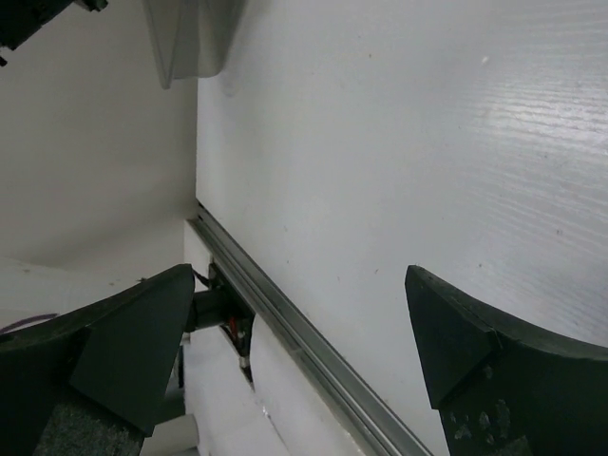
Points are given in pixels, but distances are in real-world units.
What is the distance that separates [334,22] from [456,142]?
0.180 metres

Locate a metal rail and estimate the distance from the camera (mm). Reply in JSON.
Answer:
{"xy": [304, 332], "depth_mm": 443}

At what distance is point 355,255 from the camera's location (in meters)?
0.343

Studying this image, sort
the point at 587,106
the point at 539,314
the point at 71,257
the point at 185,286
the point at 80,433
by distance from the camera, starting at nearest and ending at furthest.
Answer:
the point at 80,433
the point at 185,286
the point at 587,106
the point at 539,314
the point at 71,257

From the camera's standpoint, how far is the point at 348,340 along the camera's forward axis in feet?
1.196

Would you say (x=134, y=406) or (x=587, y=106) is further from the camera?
(x=587, y=106)

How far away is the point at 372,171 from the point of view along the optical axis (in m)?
0.314

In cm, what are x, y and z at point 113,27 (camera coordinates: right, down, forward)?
(-35.6, -35.5, 66.0)

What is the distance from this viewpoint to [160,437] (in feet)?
2.960

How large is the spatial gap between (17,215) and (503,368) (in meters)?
0.848

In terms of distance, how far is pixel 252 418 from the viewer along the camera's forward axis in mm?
609

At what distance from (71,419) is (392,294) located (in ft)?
0.845

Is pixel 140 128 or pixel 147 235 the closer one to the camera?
pixel 140 128

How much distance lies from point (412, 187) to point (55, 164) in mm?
693

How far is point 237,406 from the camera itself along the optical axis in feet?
2.207

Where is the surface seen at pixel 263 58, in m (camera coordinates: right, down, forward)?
(-0.062, -0.211, 0.469)

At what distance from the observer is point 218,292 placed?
24.93 inches

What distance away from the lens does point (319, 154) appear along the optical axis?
1.245 ft
